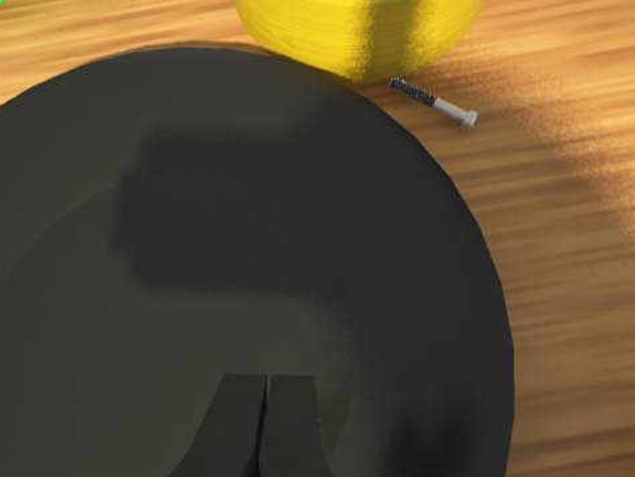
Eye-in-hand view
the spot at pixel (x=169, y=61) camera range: 225mm
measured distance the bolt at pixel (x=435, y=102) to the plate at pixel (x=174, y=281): 123mm
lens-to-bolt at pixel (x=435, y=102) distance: 223mm
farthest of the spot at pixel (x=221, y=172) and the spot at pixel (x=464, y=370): the spot at pixel (x=221, y=172)
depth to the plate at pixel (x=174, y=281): 209mm
